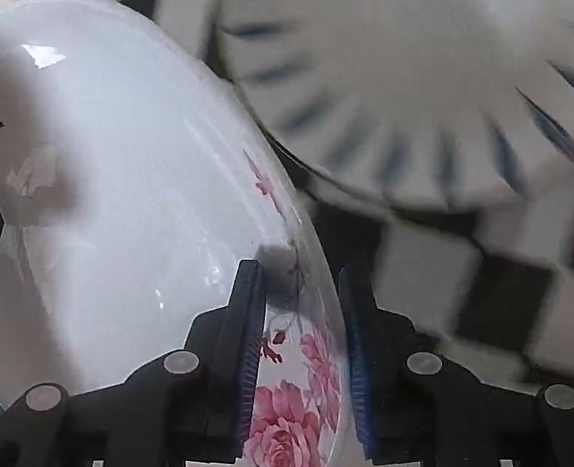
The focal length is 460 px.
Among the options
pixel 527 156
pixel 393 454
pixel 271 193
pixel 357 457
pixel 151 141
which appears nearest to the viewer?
pixel 393 454

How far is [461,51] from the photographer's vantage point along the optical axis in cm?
16.8

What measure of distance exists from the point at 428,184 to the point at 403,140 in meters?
0.022

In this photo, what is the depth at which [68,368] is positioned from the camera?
207 millimetres

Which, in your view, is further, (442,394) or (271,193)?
(271,193)

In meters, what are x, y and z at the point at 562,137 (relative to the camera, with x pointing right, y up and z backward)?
(0.113, 0.035, -0.159)

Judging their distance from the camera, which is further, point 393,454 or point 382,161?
point 382,161

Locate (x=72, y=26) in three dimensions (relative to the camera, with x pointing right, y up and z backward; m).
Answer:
(-0.070, 0.064, -0.124)

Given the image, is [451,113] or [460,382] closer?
[460,382]

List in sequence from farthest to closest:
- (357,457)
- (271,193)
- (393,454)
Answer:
(357,457), (271,193), (393,454)

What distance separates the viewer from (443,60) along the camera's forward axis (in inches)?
6.80

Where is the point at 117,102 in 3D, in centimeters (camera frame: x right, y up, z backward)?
(-5.8, 4.3, -14.1)

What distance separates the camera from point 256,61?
20.8 centimetres

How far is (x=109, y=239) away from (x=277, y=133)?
0.091 metres

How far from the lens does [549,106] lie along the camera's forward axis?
158 mm

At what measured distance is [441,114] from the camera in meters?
0.178

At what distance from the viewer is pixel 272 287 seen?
125 millimetres

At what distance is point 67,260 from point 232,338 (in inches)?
5.26

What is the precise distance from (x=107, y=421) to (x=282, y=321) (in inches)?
2.52

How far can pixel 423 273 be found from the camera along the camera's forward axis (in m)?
0.196

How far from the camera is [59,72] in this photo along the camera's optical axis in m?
0.145

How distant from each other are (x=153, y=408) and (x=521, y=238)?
0.530 ft

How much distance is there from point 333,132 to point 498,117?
0.074m
